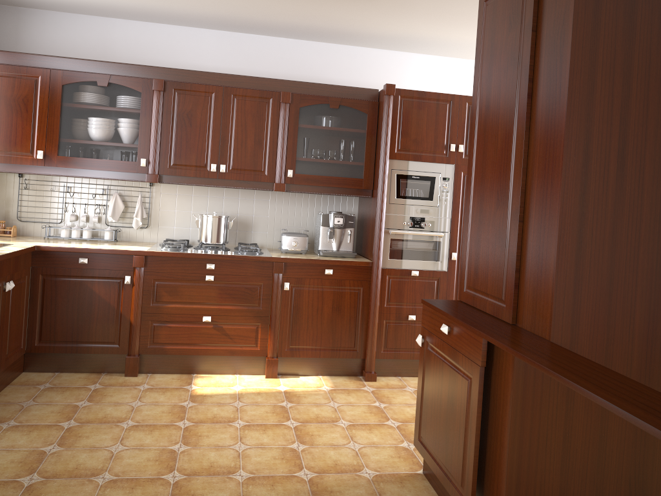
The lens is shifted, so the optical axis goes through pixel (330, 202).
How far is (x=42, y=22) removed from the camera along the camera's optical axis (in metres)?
4.11

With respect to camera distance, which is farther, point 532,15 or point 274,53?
point 274,53

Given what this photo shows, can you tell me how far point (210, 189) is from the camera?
4.33m

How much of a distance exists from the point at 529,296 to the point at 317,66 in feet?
9.52

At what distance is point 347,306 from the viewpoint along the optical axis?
3941 mm

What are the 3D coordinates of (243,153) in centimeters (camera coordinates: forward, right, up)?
(392, -60, 34)

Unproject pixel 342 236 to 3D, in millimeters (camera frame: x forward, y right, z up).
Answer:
(4144, 87, -245)

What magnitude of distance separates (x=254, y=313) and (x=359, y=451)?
131 cm

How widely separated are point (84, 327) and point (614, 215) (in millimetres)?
3146

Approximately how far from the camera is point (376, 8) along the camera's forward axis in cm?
360

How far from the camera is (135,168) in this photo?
379cm

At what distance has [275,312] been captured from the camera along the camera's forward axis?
383 centimetres

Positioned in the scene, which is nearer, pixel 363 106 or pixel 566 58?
pixel 566 58

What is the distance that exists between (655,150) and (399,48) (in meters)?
2.78

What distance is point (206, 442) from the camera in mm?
2775

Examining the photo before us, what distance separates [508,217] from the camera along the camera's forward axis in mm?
2214

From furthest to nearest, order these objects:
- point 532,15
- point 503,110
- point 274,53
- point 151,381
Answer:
point 274,53 > point 151,381 > point 503,110 > point 532,15

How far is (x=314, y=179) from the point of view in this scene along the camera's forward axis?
4003 mm

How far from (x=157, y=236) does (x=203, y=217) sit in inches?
20.9

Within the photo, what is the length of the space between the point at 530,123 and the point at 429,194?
1932mm

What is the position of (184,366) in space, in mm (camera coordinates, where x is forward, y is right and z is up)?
(3780, -969, -1087)

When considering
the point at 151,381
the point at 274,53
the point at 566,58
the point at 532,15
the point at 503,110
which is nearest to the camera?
the point at 566,58

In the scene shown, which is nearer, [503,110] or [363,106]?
[503,110]
